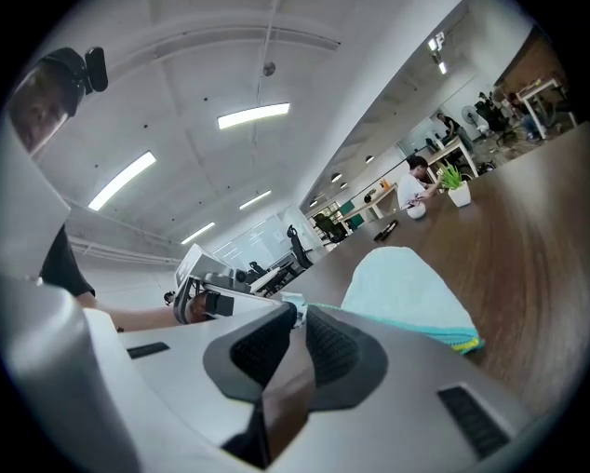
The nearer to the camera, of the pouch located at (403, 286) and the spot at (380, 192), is the pouch located at (403, 286).
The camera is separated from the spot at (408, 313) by 0.13 m.
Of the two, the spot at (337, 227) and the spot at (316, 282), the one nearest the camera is the spot at (316, 282).
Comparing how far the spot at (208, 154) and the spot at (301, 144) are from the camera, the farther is the spot at (301, 144).
